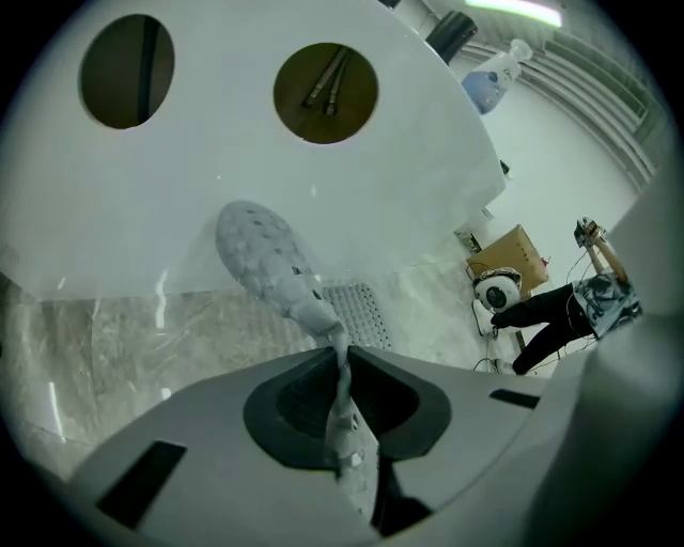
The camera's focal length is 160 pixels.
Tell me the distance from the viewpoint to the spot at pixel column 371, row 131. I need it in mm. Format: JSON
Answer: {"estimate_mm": 155}
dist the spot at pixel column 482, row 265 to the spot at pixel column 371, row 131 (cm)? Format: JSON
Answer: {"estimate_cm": 175.2}
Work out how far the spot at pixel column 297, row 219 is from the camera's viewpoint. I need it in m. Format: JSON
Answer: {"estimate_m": 0.253}
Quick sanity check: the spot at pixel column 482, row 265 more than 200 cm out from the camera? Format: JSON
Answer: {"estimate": false}
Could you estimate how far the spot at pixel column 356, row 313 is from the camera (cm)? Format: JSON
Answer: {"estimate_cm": 53.4}
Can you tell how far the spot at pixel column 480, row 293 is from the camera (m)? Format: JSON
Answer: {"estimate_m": 1.085}
